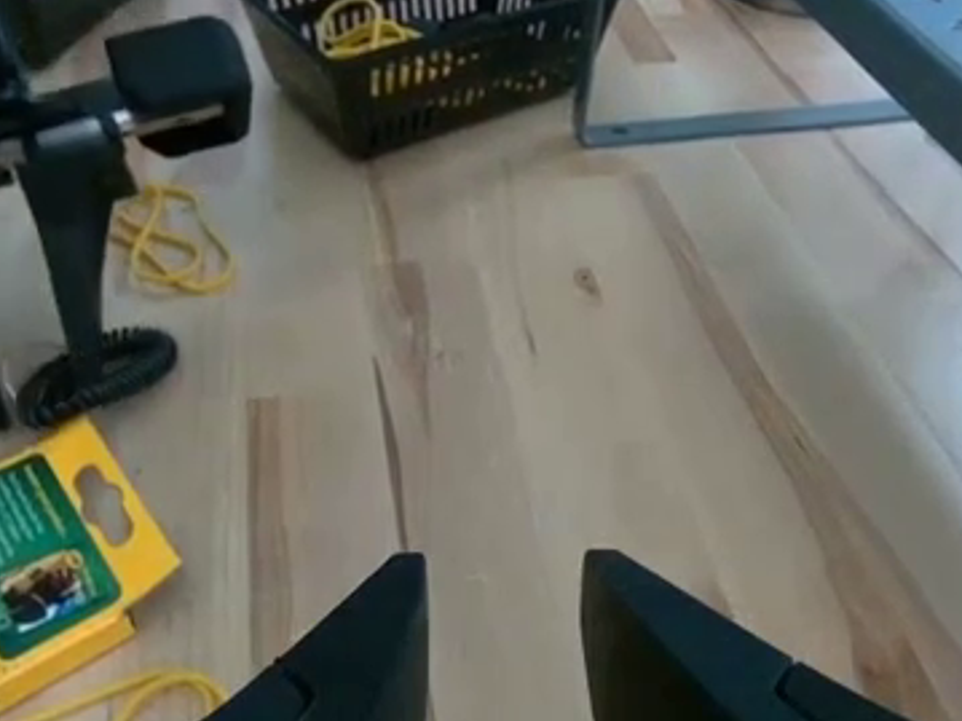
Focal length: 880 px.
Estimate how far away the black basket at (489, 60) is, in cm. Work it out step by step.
Real size ≈ 14.2 cm
Edges: (271, 67), (582, 67)
Apparent size = 582 - 271 = 311 px
Depth = focal length × real size / apparent size = 880 × 14.2 / 311 = 40.2 cm
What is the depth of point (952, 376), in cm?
29.7
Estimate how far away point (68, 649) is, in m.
0.222
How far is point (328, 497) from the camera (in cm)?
26.5
